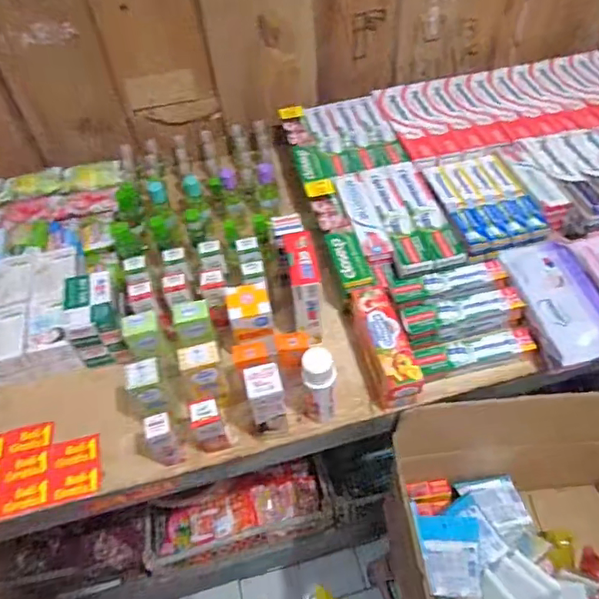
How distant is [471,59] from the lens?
41.56 inches

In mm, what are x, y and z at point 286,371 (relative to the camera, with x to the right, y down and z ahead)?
(-16, 90, 669)

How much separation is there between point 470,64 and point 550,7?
177 mm

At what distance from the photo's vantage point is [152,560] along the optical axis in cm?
109.9

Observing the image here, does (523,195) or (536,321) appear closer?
(536,321)

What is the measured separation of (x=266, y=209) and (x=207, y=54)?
0.322 m

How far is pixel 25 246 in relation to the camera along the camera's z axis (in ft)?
2.758

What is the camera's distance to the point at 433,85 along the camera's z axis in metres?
1.009

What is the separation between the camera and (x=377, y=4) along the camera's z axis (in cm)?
94.6

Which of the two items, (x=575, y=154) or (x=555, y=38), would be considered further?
(x=555, y=38)

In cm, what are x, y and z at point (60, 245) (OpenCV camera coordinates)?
(-37.8, -8.6, 83.7)

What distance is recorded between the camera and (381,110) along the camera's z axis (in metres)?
0.973

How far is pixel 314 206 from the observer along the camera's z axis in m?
0.820

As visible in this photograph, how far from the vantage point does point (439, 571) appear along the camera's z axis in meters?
0.757

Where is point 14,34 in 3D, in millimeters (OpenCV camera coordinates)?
(-477, -445, 880)

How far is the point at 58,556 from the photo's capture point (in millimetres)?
1175

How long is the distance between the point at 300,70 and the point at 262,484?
87.6 cm

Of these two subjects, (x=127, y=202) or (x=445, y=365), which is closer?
(x=445, y=365)

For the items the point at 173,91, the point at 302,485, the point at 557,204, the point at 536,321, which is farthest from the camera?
the point at 302,485

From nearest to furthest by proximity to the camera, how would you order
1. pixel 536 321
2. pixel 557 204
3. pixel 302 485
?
pixel 536 321, pixel 557 204, pixel 302 485

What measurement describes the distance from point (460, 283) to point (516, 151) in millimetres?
310

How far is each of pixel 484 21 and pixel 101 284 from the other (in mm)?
867
